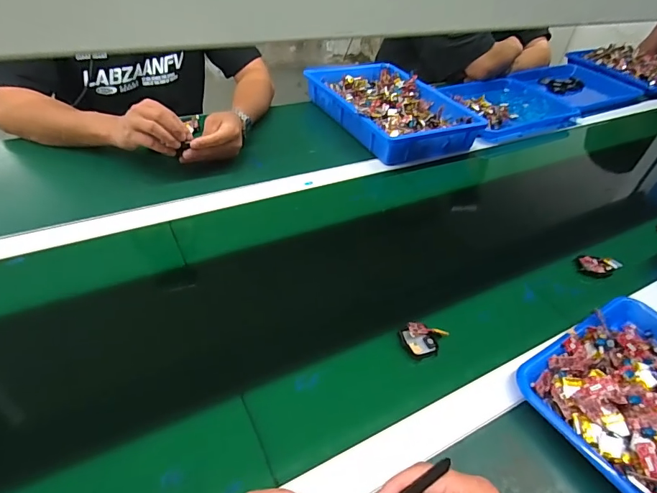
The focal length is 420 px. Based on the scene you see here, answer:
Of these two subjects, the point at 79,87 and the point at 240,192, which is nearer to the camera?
the point at 240,192

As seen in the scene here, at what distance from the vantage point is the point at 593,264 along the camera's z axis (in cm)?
60.6

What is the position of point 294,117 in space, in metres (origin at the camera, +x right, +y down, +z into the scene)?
(-0.074, -0.280, 0.901)

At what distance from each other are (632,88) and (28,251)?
1.477 m

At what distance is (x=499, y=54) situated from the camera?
1059 mm

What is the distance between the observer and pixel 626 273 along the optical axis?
608mm

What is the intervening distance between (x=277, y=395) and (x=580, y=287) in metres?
0.447

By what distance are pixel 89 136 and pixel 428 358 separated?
631mm

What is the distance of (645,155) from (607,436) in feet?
4.589

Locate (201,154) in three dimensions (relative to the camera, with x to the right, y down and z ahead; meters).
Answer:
(-0.206, -0.149, 0.674)

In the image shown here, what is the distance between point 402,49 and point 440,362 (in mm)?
1084

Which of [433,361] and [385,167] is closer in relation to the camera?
[433,361]

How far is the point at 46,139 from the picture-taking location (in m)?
0.710

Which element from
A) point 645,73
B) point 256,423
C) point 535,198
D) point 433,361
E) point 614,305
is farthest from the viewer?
point 535,198

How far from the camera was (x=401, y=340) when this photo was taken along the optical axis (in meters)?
0.484

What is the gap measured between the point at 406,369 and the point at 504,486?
0.456 ft

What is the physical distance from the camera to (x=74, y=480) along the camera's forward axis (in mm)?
352

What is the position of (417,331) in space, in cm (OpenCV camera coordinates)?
(10.3, 9.9, 48.0)

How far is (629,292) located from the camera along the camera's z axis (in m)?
0.589

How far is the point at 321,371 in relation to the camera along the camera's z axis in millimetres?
441

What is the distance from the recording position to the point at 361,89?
3.075 ft

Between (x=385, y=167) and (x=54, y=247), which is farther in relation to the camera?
(x=385, y=167)

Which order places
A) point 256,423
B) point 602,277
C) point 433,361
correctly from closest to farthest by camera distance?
1. point 256,423
2. point 433,361
3. point 602,277
